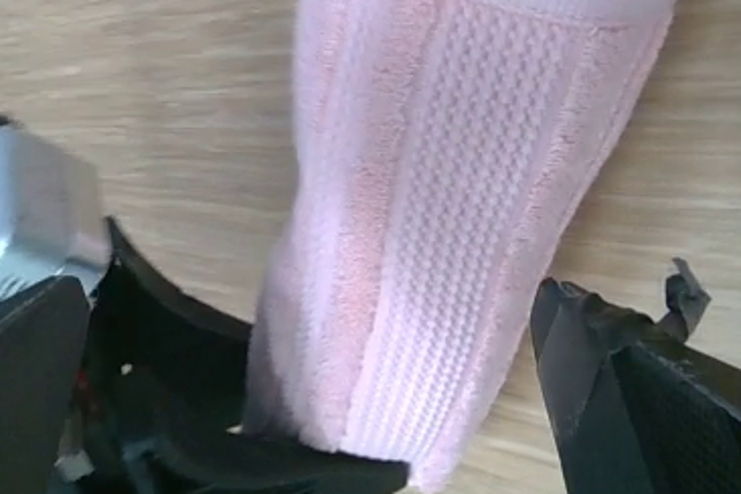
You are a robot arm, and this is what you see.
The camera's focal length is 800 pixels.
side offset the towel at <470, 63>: 3.7 centimeters to the right.
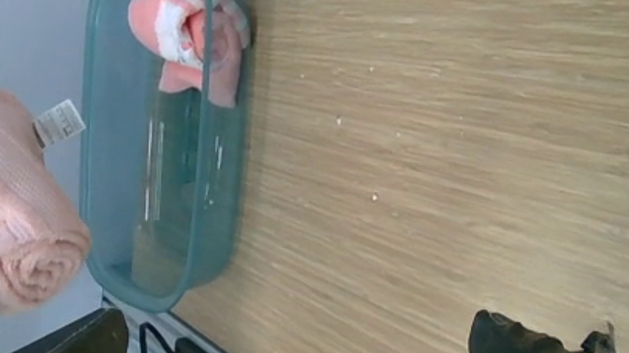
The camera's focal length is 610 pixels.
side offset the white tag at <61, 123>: 18.9 centimeters to the left.
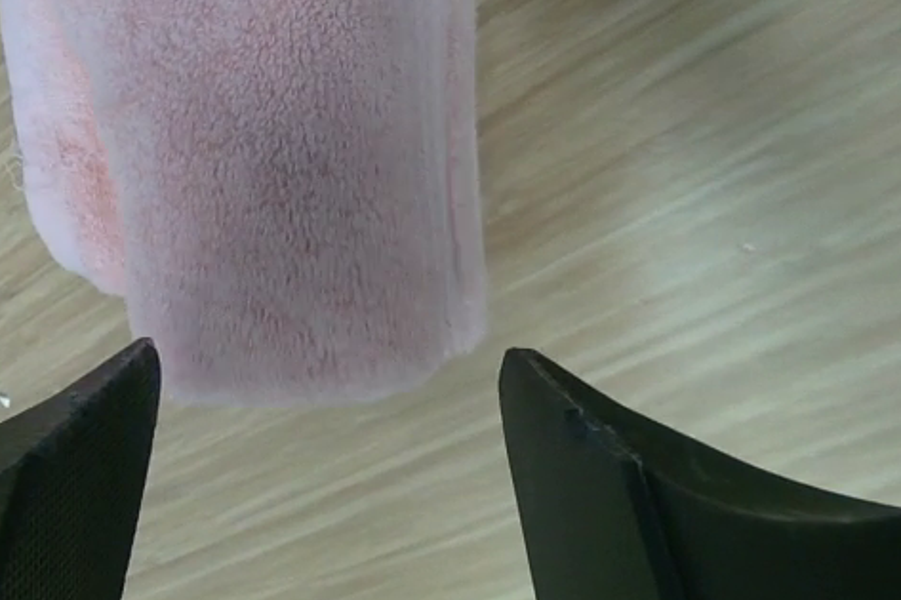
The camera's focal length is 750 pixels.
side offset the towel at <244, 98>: 1.9 centimeters to the left.
